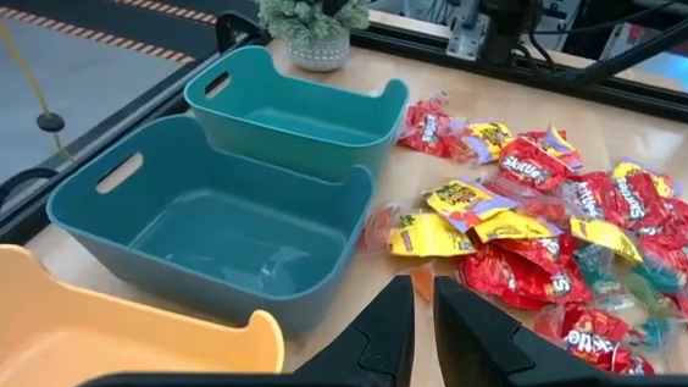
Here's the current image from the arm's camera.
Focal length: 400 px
Input: Forward distance along the gripper's pointing direction, fingertips to the orange bin at pixel (134, 348) in metres? Just the number.
Output: 0.129
Input: lateral offset of the orange bin at pixel (134, 348) from the gripper fingers in metres?
Output: 0.191 left
